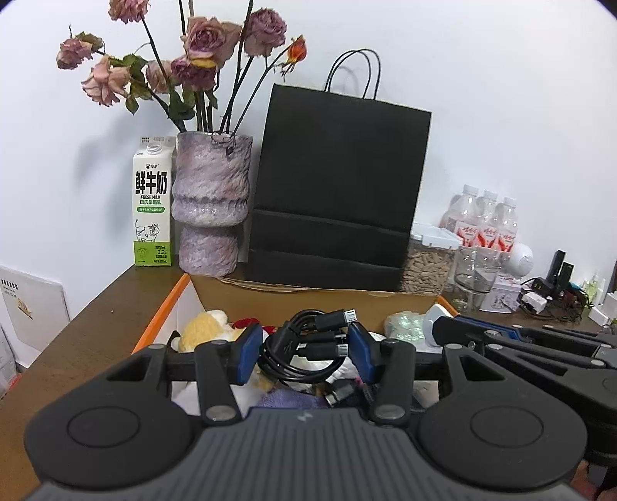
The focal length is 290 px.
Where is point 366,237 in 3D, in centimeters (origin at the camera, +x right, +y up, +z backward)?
(9.6, 3.4, -45.4)

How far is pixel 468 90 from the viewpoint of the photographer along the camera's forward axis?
0.459m

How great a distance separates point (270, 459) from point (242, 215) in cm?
44.0

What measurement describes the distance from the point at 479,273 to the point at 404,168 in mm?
261

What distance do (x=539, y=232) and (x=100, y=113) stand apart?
1112 millimetres

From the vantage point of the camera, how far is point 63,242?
55.8 cm

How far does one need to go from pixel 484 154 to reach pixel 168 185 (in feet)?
2.084

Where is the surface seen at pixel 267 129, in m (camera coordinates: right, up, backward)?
(-0.057, 0.192, -0.399)

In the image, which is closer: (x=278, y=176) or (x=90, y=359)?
(x=90, y=359)

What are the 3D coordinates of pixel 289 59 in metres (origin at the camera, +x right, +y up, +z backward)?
(-0.019, 0.225, -0.270)

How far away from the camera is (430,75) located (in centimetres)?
45.2

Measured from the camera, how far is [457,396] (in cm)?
5.9

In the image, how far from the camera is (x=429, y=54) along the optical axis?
0.433 m

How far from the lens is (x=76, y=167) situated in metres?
0.494

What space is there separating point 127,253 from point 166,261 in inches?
7.00

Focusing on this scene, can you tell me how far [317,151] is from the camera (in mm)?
412

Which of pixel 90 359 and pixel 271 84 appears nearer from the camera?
pixel 90 359

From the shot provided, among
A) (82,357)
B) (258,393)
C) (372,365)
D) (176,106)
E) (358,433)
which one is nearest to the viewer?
(358,433)

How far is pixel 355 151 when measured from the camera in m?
0.411

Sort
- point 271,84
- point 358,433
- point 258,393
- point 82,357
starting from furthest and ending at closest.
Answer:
point 271,84 > point 82,357 > point 258,393 > point 358,433

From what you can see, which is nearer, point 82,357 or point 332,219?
point 82,357

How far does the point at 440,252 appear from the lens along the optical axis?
0.471 metres

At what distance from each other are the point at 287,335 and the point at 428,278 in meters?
0.408
